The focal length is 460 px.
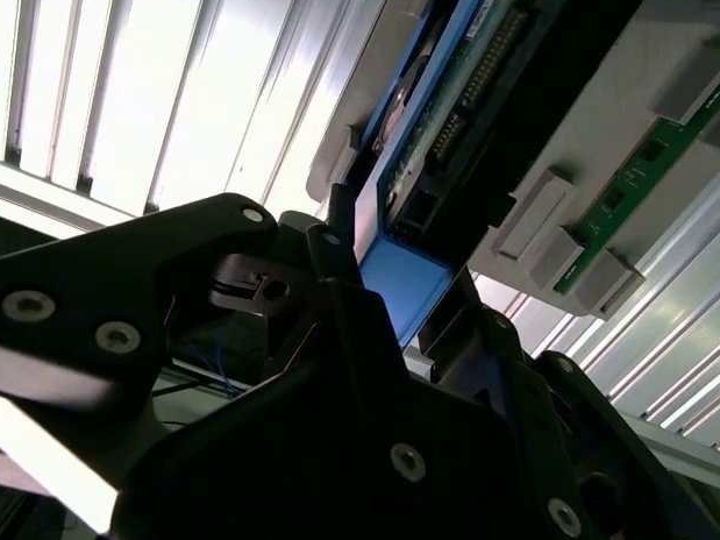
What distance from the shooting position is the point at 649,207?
269mm

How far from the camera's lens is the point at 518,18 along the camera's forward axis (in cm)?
9.2

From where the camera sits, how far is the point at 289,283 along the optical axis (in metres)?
0.11

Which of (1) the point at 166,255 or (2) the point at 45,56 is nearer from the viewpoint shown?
(1) the point at 166,255

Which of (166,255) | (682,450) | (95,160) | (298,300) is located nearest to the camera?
(166,255)

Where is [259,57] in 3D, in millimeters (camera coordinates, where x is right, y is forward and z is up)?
(-51, 234, 109)

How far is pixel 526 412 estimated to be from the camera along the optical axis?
0.282ft

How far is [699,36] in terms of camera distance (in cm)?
22.5

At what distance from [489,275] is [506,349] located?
187 mm

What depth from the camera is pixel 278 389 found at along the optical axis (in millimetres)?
74

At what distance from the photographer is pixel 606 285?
27.3 centimetres

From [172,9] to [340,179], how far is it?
0.12m

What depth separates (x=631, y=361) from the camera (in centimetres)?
33.6

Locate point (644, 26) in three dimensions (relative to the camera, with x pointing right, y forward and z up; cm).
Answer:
(13.9, 22.3, 11.9)

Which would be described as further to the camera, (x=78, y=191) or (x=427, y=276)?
(x=78, y=191)

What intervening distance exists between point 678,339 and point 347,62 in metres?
0.29

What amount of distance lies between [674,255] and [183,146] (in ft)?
1.01
